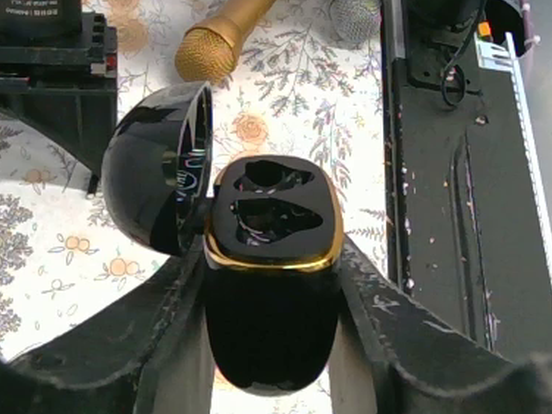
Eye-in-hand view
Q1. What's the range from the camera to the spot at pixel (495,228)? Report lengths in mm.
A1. Roughly 516 millimeters from the viewpoint.

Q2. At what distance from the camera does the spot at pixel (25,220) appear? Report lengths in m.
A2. Depth: 0.443 meters.

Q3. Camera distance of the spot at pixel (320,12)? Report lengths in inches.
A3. 23.4 inches or so.

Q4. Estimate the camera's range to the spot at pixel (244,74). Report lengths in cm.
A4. Maybe 54.2 centimeters.

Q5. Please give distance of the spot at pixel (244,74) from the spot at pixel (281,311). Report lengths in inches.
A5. Roughly 18.3 inches.

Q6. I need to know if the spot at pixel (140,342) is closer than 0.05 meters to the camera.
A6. No.

